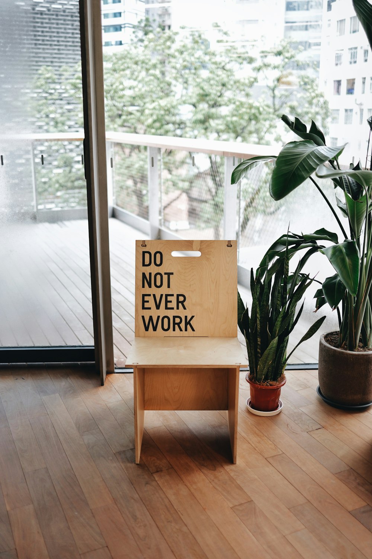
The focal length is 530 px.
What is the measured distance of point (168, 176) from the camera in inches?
196

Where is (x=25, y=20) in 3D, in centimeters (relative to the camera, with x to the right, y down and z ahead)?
(-77, -124, 254)

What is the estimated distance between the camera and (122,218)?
18.5 feet

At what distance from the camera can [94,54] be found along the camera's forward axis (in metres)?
2.45

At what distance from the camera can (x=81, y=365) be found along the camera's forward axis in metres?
2.91

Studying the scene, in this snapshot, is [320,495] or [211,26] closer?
[320,495]

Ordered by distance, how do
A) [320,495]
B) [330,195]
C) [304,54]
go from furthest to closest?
[304,54]
[330,195]
[320,495]

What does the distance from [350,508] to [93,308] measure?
152 cm

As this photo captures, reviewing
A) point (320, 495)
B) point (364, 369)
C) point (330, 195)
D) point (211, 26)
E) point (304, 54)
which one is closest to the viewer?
point (320, 495)

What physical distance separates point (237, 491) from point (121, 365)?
1.16m

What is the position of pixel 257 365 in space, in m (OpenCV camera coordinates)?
(0.32, 0.38, 2.37)

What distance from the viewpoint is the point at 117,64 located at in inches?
290

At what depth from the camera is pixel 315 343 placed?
3.06 metres

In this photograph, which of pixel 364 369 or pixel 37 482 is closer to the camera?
pixel 37 482

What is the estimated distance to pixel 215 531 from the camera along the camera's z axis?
1.73 meters

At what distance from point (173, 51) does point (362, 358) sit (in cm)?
607

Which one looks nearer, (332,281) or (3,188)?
(332,281)

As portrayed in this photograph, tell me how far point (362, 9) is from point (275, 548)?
1.98 m

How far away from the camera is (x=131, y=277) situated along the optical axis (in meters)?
4.23

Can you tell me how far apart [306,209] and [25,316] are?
1.68m

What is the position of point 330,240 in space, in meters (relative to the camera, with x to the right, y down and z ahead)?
(0.62, -0.17, 2.28)

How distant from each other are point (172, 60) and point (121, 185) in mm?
2845

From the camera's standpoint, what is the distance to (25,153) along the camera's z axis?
2711 mm
